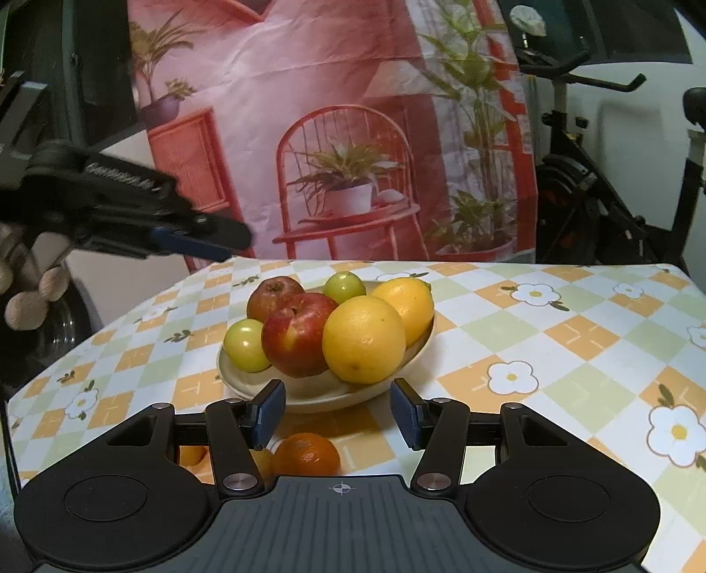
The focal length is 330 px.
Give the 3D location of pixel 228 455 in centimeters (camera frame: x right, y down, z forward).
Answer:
(-2.5, 3.3, 6.6)

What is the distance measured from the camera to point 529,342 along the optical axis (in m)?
0.241

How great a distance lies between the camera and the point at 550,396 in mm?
185

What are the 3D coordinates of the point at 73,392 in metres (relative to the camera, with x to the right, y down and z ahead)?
(-0.346, 0.110, 0.316)

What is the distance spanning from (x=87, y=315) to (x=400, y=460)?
55.95 inches

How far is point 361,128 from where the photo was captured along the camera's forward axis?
2.794 feet

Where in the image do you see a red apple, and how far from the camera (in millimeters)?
[296, 335], 231 millimeters

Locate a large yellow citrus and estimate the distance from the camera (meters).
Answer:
[364, 337], 0.193 meters

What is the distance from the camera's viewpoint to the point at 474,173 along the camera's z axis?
96.8 cm

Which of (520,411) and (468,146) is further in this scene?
(468,146)

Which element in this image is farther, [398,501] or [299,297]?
[299,297]

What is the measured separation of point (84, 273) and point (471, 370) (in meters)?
1.476

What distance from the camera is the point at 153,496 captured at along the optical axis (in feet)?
0.153

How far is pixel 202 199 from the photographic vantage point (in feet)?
2.771

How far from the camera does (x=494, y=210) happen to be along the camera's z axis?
103.0cm

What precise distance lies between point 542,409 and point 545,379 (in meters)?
0.031

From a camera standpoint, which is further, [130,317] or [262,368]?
[130,317]

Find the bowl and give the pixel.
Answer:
[309,397]

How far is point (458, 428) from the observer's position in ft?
0.257

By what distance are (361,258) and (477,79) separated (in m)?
0.744

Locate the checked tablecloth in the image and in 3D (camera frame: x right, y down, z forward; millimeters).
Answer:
[552,335], at (184, 24, 240)
